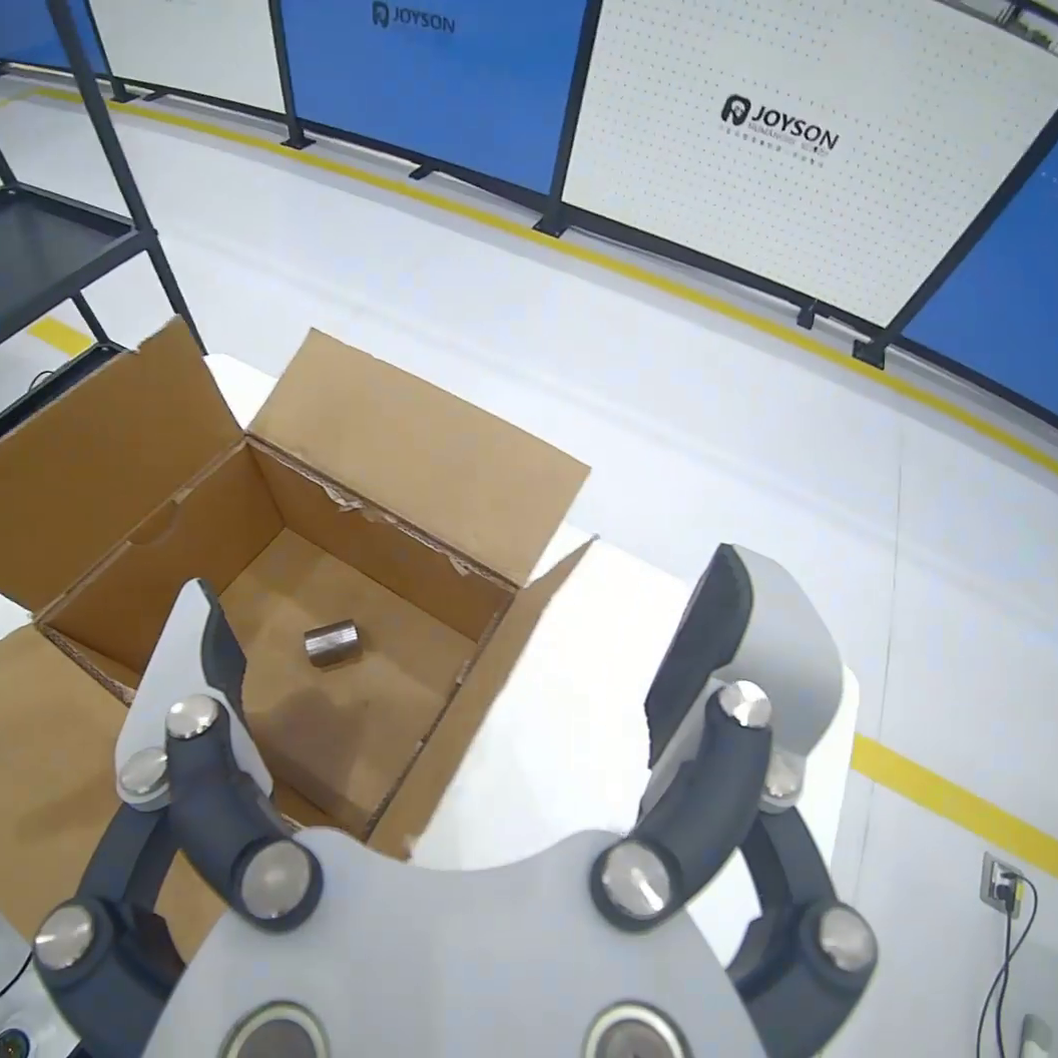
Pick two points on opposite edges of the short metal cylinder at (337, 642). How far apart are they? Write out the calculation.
Real span ≈ 5.2 cm
Edges: (307, 652), (359, 636)
Span in pixels = √((359 − 307)² + (652 − 636)²) = 54 px
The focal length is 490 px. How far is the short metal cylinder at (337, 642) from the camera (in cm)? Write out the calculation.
Depth = focal length × real span / span in pixels = 490 × 5.2 / 54 = 47.2 cm
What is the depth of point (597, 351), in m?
1.788
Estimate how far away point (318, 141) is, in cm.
239.6
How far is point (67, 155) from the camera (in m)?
2.017
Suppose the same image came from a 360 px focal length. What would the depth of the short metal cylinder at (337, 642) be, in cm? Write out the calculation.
Depth = focal length × real span / span in pixels = 360 × 5.2 / 54 = 34.7 cm
